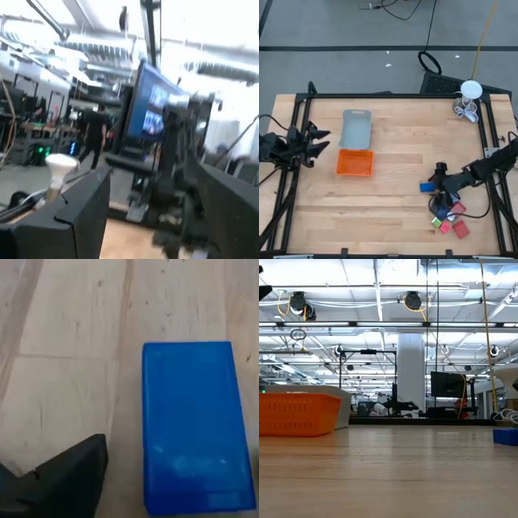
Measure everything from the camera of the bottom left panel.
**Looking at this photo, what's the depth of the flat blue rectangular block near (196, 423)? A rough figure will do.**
The camera is 97 millimetres from the flat blue rectangular block near (196, 423).

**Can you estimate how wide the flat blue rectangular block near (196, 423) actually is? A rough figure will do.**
Approximately 34 millimetres.

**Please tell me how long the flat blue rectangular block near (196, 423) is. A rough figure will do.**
It's about 60 millimetres long.

